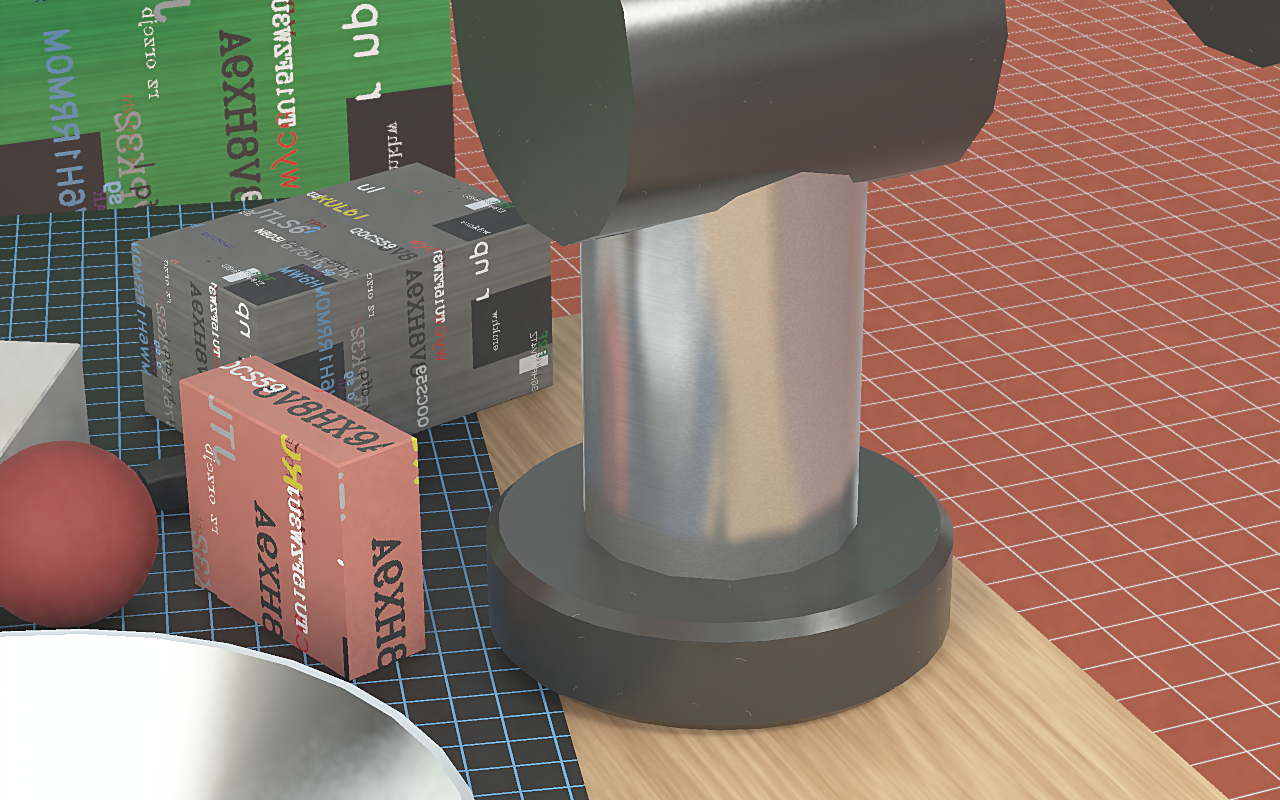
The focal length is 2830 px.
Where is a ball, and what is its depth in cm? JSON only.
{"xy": [72, 534], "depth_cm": 83.2}
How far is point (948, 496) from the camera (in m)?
2.304
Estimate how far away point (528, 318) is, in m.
1.007
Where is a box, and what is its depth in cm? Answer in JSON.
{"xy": [356, 298], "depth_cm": 95.2}
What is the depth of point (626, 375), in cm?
80.2
